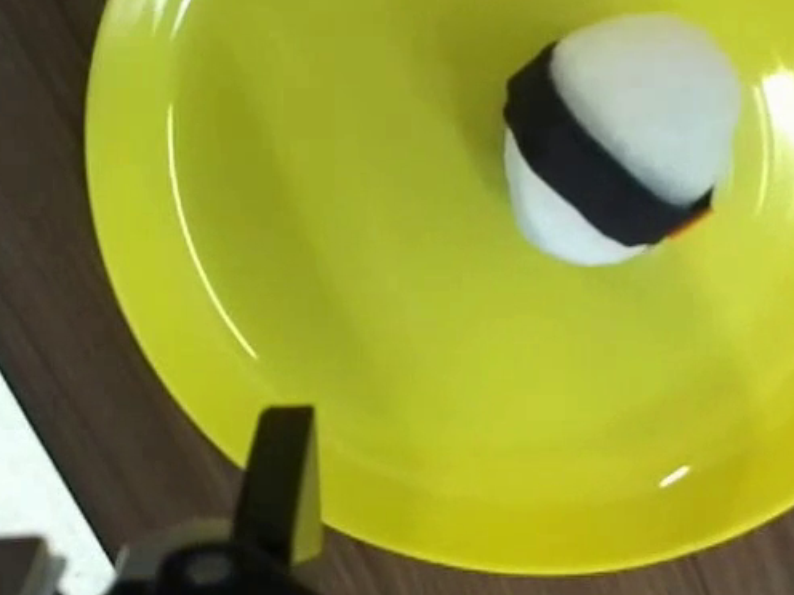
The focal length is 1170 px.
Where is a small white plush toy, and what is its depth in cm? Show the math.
Pixel: (625, 99)
Opposite edges: (511, 191), (737, 78)
Apparent size = √((737 − 511)² + (191 − 78)²) = 253 px
Physical size ≈ 5.1 cm
Depth = focal length × physical size / apparent size = 1170 × 5.1 / 253 = 23.6 cm
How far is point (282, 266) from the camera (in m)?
0.274
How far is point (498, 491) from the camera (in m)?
0.288
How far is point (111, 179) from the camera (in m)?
0.257
